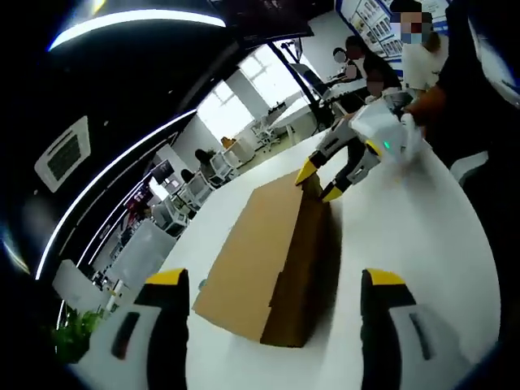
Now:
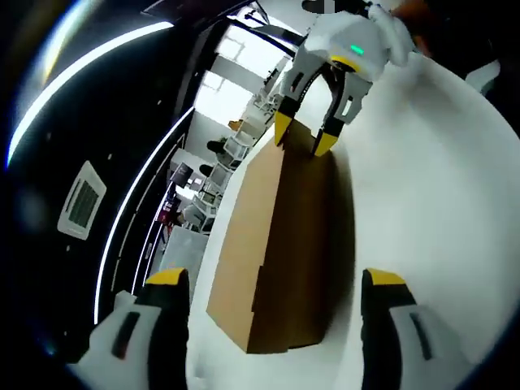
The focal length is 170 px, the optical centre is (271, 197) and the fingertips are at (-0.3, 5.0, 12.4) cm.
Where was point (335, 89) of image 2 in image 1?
[352, 157]
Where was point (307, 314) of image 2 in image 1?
[299, 321]
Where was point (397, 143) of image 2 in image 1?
[383, 204]
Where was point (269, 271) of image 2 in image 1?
[283, 282]
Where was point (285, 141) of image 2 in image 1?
[304, 184]
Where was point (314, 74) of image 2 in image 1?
[345, 143]
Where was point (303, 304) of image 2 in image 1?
[298, 311]
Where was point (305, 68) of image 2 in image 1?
[341, 136]
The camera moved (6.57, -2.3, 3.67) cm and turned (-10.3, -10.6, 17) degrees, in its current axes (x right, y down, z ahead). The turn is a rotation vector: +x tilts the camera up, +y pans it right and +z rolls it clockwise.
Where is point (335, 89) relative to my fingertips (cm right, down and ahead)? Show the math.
Same point in image 1: (352, 157)
Lens distortion: noticeable, but triangulation still works here
Corrected for the turn = (352, 157) rotated by (10.3, 10.6, -17) degrees = (379, 84)
Shift in x = 379 - 335 = 44 px
Pixels from centre = 379 - 271 = 108 px
Depth = (focal length * move right - pixels from centre * move ahead) / shift = (170 * 6.57 - 108 * 3.67) / 44 = (1116.9 - 396.36) / 44 = 720.54 / 44 = 16.4 cm
Right of the camera: about 7.8 cm
Down from the camera: about -12.9 cm
Offset = (right, down, depth) - fingertips = (7.8, -12.9, 16.4) - (-0.3, 5.0, 12.4) = (8.1, -17.9, 4.0) cm
Would closing now pinch that exact spot? no
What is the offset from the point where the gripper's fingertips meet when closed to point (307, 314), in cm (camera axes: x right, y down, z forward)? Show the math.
Same point in image 1: (299, 321)
Lens distortion: too large to triangulate
Depth by eye: about 14.2 cm
Right of the camera: about 3.7 cm
Down from the camera: about 12.1 cm
Offset = (right, down, depth) - fingertips = (3.7, 12.1, 14.2) - (-0.3, 5.0, 12.4) = (4.0, 7.1, 1.8) cm
Would closing now pinch that exact spot? no
